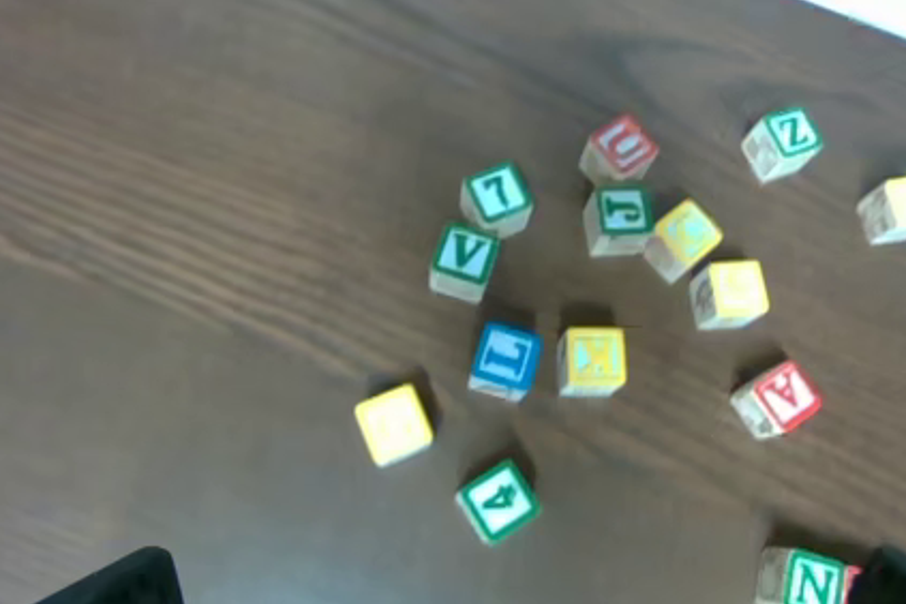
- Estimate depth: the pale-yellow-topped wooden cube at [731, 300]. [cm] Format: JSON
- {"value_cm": 37.9}
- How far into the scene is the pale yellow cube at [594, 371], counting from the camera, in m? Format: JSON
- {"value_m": 0.359}
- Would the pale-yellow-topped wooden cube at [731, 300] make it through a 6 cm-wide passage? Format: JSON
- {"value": true}
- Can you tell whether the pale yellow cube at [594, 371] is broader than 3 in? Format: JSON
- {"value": false}
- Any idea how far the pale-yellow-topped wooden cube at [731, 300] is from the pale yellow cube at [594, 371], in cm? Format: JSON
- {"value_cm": 8.8}
